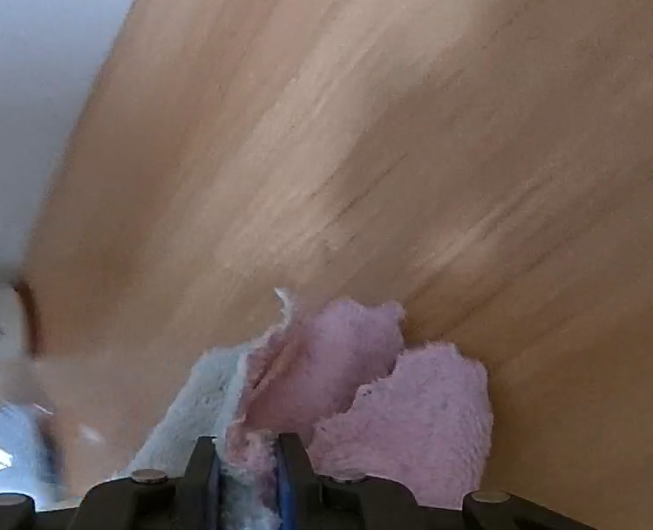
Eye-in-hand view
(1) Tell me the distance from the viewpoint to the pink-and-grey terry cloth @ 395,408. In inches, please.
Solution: 5.9 in
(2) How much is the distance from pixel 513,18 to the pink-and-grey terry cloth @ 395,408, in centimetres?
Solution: 11.0 cm
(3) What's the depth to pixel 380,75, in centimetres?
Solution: 20.7 cm
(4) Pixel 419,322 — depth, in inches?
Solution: 8.1 in
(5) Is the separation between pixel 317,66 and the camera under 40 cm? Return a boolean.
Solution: true
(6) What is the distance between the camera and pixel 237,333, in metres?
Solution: 0.280 m
